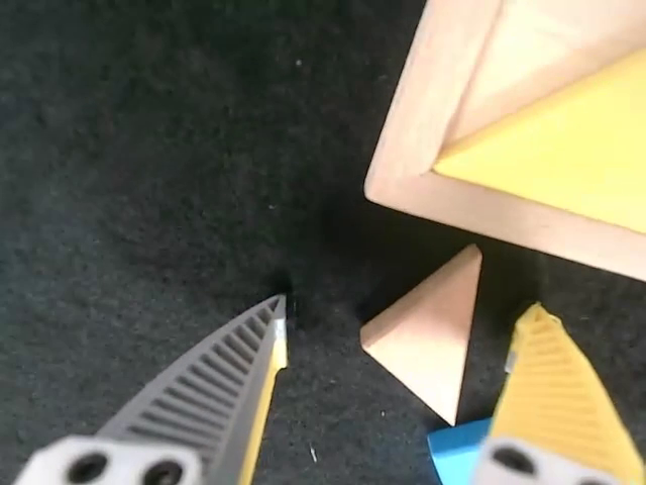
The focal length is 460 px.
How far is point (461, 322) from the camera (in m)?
0.106
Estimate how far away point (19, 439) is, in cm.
13.9
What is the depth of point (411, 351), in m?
0.109
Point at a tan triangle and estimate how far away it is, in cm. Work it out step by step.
Pixel: (418, 338)
Opposite edges: (372, 320), (468, 335)
Apparent span = √((468 - 372)² + (335 - 320)²) = 97 px
Physical span ≈ 2.2 cm
Depth = focal length × physical span / apparent span = 460 × 2.2 / 97 = 10.4 cm
